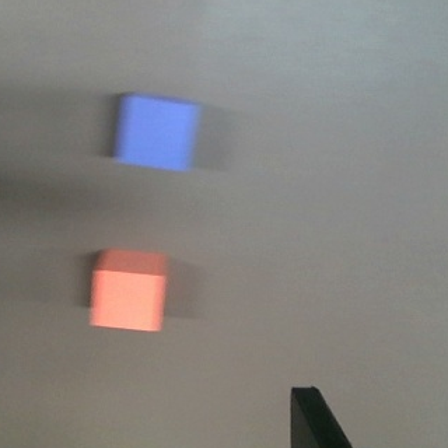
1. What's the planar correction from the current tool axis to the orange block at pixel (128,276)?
left by 2 centimetres, down by 5 centimetres
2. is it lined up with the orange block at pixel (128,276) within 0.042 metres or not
no
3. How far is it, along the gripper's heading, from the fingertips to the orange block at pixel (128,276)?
approx. 35 centimetres
